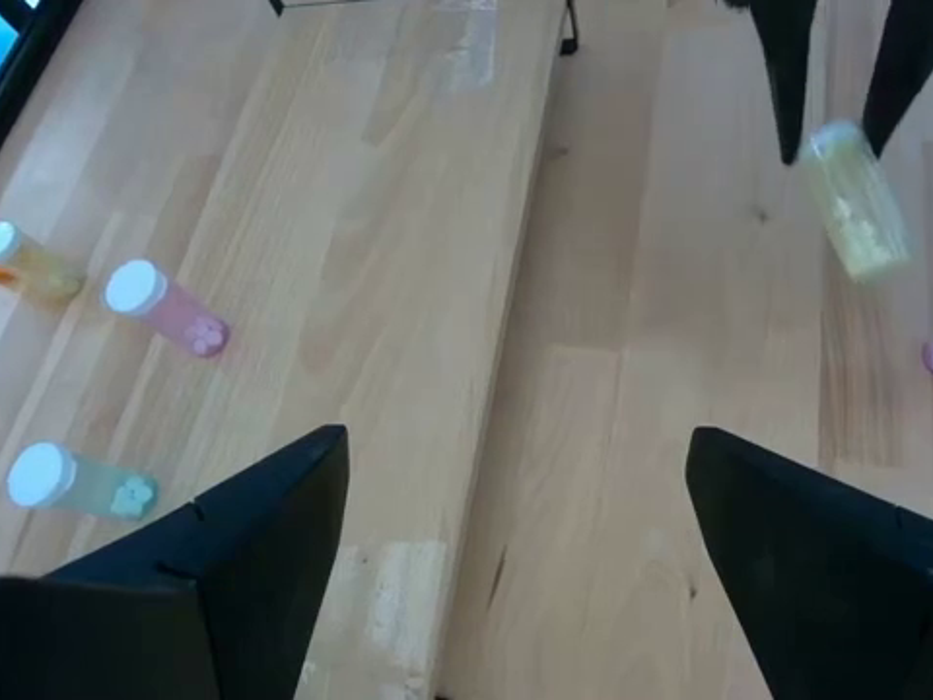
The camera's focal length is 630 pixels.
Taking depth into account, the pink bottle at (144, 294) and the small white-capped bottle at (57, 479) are three inches apart.
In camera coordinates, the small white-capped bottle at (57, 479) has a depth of ten inches.
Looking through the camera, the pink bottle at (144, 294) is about eleven inches away.
